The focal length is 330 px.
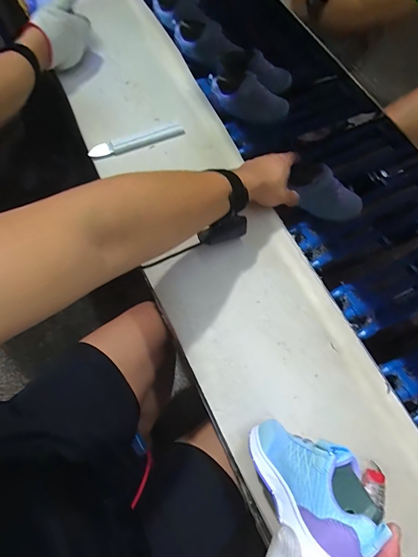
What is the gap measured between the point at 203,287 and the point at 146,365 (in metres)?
0.26

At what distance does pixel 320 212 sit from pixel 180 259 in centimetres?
28.8

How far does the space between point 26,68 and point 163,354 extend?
0.57 metres

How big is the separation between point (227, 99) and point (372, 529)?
70.7 centimetres

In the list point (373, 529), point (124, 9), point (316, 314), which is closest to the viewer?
point (373, 529)

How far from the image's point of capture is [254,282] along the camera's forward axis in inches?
19.60

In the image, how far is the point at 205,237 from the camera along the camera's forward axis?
0.47 meters

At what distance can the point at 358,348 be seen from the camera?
468mm

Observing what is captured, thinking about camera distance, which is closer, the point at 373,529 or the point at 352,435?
the point at 373,529

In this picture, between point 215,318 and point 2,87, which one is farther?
point 2,87

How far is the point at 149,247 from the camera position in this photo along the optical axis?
1.110 feet

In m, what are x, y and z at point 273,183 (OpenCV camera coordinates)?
(0.093, -0.138, 0.476)

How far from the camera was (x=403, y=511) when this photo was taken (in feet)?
1.27

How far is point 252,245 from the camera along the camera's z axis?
520 mm

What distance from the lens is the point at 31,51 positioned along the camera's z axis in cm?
59.4

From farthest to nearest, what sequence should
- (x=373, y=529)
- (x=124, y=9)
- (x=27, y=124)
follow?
1. (x=124, y=9)
2. (x=27, y=124)
3. (x=373, y=529)

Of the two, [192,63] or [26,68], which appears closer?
[26,68]

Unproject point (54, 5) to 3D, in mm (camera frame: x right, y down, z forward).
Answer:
(-276, -487, 588)

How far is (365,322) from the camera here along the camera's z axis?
1.819 ft

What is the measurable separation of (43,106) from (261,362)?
0.58 m

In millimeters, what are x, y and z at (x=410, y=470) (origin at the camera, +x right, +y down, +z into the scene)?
(247, 235, 403)

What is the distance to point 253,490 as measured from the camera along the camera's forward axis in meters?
0.40

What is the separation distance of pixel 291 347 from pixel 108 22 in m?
0.77
